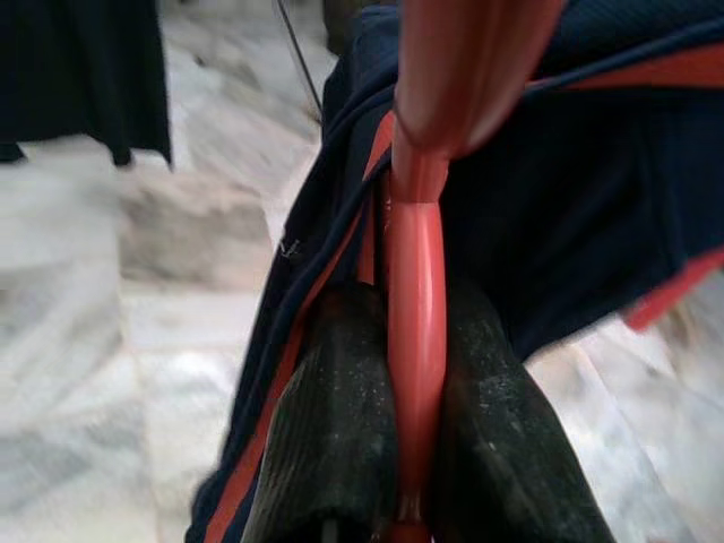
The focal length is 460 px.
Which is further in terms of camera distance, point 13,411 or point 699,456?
point 699,456

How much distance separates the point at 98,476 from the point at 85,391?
0.15 meters

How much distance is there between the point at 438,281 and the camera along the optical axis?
67 millimetres

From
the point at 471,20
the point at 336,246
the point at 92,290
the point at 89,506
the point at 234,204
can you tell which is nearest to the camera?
the point at 471,20

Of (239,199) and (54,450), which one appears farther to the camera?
(239,199)

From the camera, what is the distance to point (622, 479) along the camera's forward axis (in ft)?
2.99

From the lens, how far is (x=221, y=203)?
105.6 cm

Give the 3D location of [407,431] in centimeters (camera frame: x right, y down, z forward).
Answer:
(0.6, 2.2, 6.2)

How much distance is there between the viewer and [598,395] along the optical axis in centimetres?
101.4

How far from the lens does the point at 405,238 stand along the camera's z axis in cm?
6.8

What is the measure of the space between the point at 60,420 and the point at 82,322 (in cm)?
17.7

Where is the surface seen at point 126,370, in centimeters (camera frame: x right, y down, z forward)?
(-43.0, 17.8, 80.9)

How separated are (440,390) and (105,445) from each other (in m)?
0.85

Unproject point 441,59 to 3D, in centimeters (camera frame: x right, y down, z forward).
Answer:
(1.1, -3.1, 6.7)

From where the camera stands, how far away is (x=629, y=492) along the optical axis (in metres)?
0.90

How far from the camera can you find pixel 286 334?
91 millimetres

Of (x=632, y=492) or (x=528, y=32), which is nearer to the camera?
(x=528, y=32)

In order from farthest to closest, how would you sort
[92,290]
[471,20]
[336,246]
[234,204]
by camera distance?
[234,204]
[92,290]
[336,246]
[471,20]

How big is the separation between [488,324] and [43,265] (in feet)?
3.40

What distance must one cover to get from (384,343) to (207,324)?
882 millimetres

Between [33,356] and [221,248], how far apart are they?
386 mm

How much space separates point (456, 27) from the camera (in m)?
0.06

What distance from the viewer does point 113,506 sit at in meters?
0.70
